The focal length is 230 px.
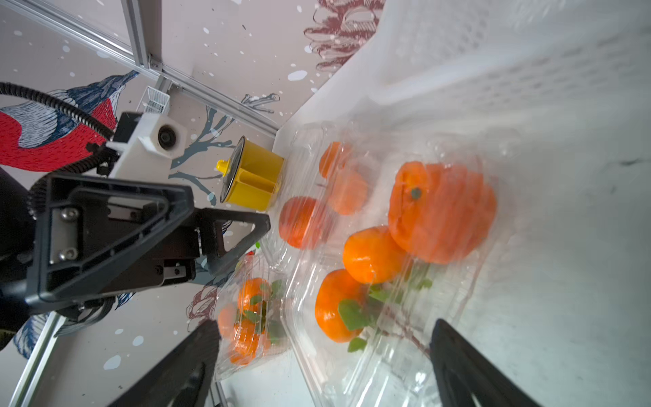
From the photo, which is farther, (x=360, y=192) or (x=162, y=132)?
(x=360, y=192)

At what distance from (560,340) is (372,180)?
214 millimetres

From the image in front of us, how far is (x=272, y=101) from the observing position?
739mm

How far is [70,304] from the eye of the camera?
0.408ft

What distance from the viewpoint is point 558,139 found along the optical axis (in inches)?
6.13

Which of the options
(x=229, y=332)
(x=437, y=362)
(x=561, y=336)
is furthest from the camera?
(x=229, y=332)

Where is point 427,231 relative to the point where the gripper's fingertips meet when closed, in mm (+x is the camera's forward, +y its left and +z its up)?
(62, -70, 31)

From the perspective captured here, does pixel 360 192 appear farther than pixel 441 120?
Yes

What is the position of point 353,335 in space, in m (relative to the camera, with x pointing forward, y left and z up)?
(0.206, -0.027, -0.114)

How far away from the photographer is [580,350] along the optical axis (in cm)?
12.4

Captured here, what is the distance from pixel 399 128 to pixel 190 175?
0.673 metres

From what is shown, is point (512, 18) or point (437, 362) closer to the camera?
point (437, 362)

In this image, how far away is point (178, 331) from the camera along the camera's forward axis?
663 mm

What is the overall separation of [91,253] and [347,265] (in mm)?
175

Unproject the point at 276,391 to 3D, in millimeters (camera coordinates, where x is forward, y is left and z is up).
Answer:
(356, 73, -277)

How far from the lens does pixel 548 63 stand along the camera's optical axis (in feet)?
0.564

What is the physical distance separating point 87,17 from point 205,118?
0.324 m

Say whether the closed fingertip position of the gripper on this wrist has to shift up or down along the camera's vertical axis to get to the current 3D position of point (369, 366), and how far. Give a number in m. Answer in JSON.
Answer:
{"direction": "down", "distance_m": 0.104}

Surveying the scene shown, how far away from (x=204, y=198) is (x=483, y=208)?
2.496 feet

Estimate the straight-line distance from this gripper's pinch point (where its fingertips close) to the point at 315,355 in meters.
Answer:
0.249

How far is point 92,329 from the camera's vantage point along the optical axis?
1.870 ft

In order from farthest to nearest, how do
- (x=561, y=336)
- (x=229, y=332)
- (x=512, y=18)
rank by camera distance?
(x=229, y=332)
(x=512, y=18)
(x=561, y=336)

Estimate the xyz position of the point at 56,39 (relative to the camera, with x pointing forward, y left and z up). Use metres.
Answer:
(0.581, 0.681, 0.383)

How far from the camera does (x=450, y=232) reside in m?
0.153

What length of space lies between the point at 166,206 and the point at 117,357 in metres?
0.739

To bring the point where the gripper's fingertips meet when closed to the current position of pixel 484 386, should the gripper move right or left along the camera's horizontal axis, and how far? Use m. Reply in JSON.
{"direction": "right", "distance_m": 0.044}

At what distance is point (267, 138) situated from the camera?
2.831 ft
